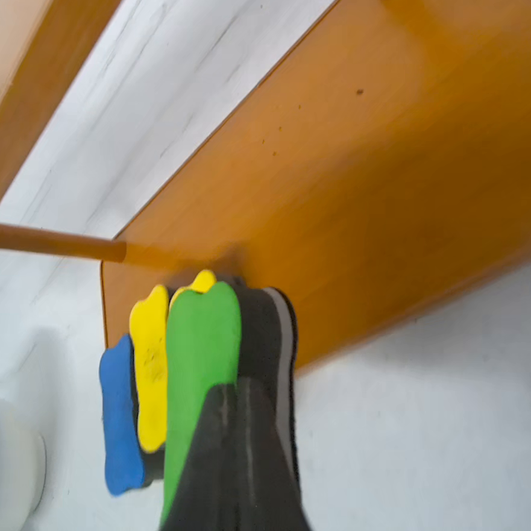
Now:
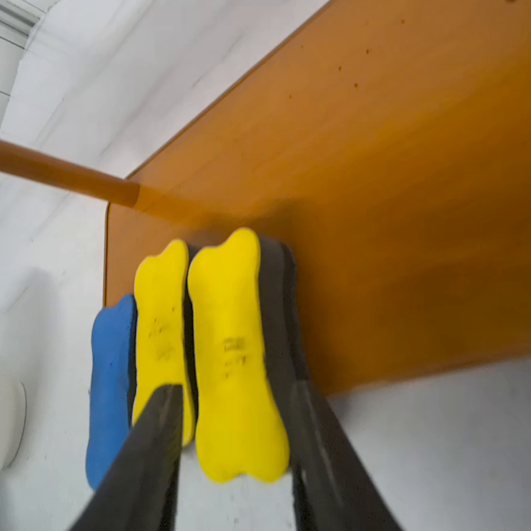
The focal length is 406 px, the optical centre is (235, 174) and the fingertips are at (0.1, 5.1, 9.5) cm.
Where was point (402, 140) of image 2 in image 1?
[305, 193]
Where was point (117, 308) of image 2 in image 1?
[117, 347]
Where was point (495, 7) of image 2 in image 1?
[351, 98]
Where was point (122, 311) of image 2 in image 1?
[121, 349]
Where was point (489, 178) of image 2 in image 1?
[356, 217]
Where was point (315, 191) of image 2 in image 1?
[254, 235]
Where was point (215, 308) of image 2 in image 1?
[196, 333]
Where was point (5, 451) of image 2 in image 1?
[31, 495]
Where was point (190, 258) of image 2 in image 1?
[169, 297]
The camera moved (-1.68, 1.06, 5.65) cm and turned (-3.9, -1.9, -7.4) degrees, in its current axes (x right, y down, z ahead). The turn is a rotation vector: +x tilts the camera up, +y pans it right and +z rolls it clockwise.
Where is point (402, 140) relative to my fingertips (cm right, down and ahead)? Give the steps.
Same point in image 1: (305, 193)
Lens distortion: small
Corrected for the turn = (305, 193) rotated by (3.9, 1.9, 7.4) degrees = (318, 175)
Shift in x = 318 − 402 = -84 px
Pixels from centre = 318 − 235 = 83 px
Depth = (focal length × move right − pixels from centre × move ahead) / shift = (406 × (-1.68) − 83 × 5.65) / (-84) = (-682.08 − 468.95) / (-84) = -1151.03 / (-84) = 13.7 cm
Right of the camera = (x − centre x) × depth / focal length = (402 − 235) × 13.7 / 406 = 5.6 cm
Down from the camera = (y − centre y) × depth / focal length = (140 − 174) × 13.7 / 406 = -1.1 cm
Offset = (right, down, depth) − fingertips = (5.6, -1.1, 13.7) − (0.1, 5.1, 9.5) = (5.5, -6.2, 4.2) cm
Is that point where the fingertips would close? no
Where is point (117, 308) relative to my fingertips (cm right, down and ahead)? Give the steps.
Same point in image 1: (117, 347)
Lens distortion: small
Corrected for the turn = (117, 347) rotated by (3.9, 1.9, 7.4) degrees = (115, 299)
Shift in y = 299 − 308 = -9 px, too small to triangulate
Depth by eye ≈ 18.9 cm
Right of the camera ≈ -5.5 cm
Down from the camera ≈ 5.8 cm
Offset = (right, down, depth) − fingertips = (-5.5, 5.8, 18.9) − (0.1, 5.1, 9.5) = (-5.6, 0.7, 9.4) cm
Is that point where the fingertips would close? no
